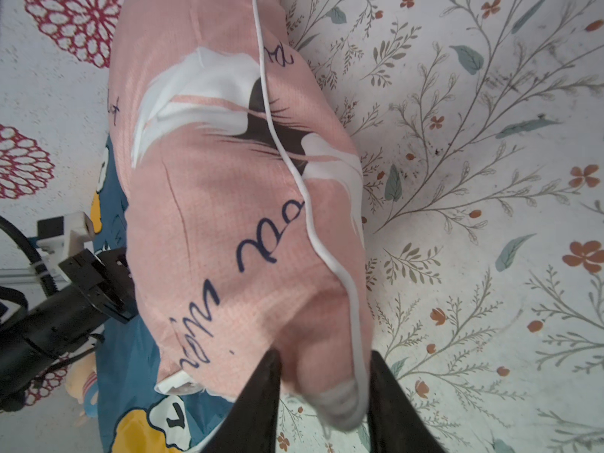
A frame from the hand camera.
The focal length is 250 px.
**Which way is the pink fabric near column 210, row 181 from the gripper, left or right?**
Pretty sure it's left.

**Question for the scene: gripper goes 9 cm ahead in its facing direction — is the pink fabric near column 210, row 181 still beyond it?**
No

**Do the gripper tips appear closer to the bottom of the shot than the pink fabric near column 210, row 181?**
Yes.

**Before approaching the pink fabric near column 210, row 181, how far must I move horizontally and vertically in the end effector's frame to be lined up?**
Go 5.2 cm left and 5.2 cm up.

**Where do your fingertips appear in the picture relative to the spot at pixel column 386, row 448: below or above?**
The fingertips appear above the spot at pixel column 386, row 448 in the picture.

